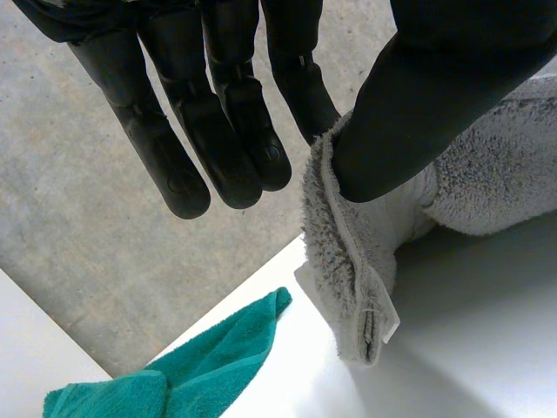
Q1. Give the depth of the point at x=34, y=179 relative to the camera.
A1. 21.7 in.

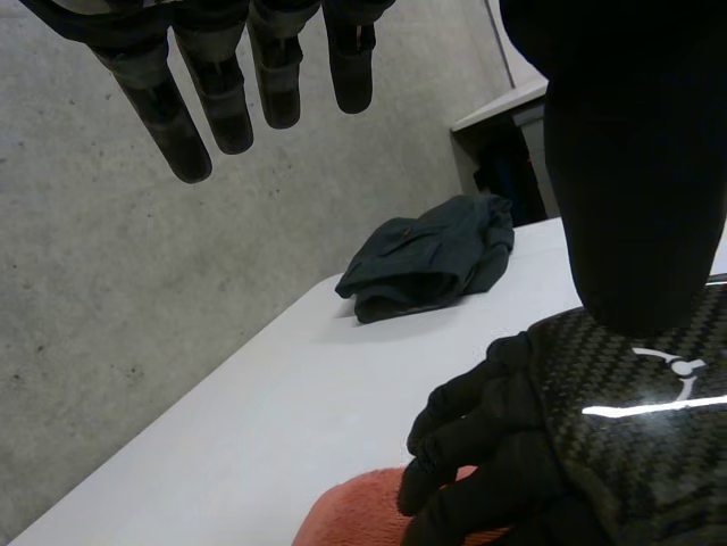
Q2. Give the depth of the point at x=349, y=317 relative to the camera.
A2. 26.3 in.

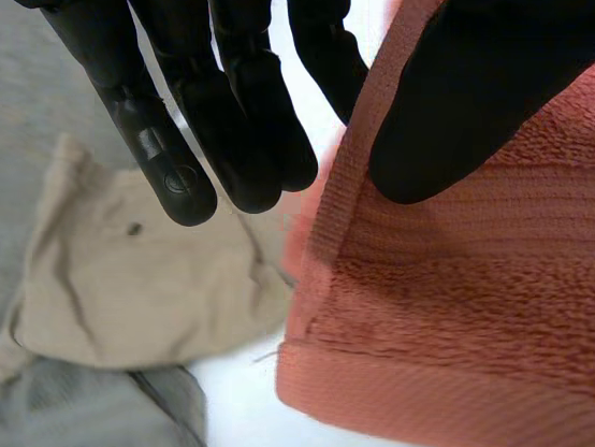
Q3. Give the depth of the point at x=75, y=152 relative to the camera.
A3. 17.3 in.

